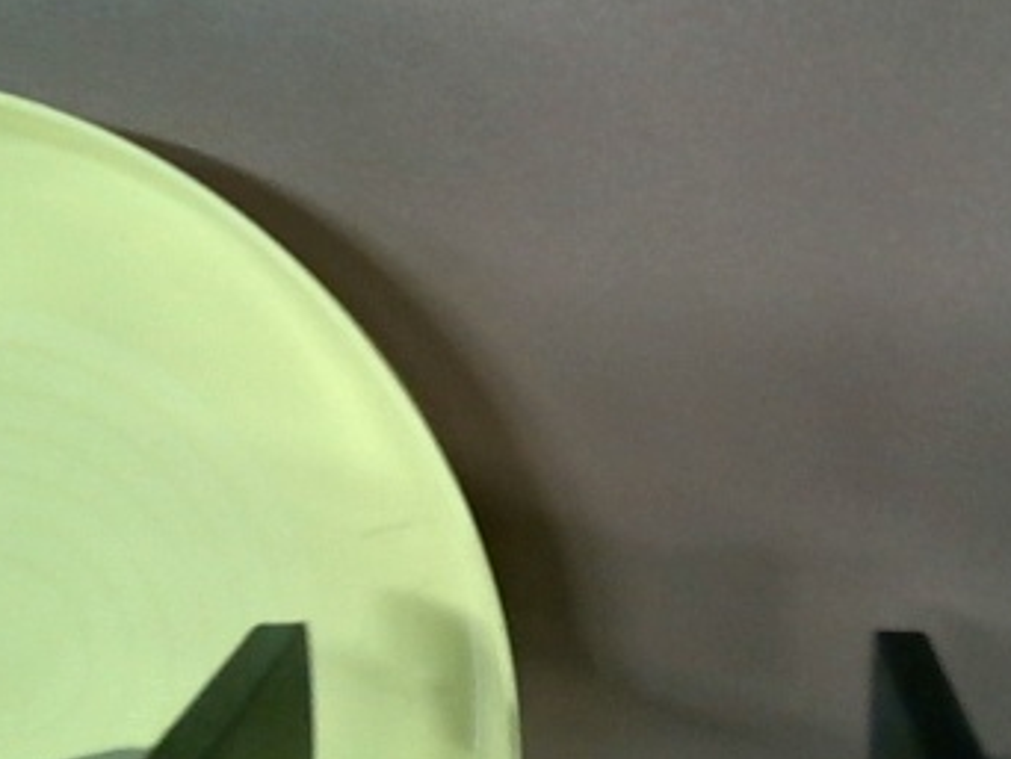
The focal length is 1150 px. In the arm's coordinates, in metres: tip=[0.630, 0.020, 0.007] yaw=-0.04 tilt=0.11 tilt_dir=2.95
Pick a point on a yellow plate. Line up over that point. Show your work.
Yellow plate: pixel (57, 429)
Spot straight below the gripper: (615, 641)
Error right in the image ≈ -0.085 m
Error up in the image ≈ 0.033 m
Image right, in the arm's axes = (cos(yaw), sin(yaw)) = (cos(-0.04), sin(-0.04)) = (0.999, -0.040)
Image up, in the arm's axes = (-sin(yaw), cos(yaw)) = (0.040, 0.999)
Move = error right × image right + error up × image up = -0.085 × (0.999, -0.040) + 0.033 × (0.040, 0.999) = (-0.084, 0.036) m
Target = tip + move = (0.630, 0.020) + (-0.084, 0.036) = (0.546, 0.056) m
Length of the move = √((-0.084)² + 0.036²) = 0.091 m
Lined up already (within 0.02 m)? 0.091 ≥ 0.02, so no
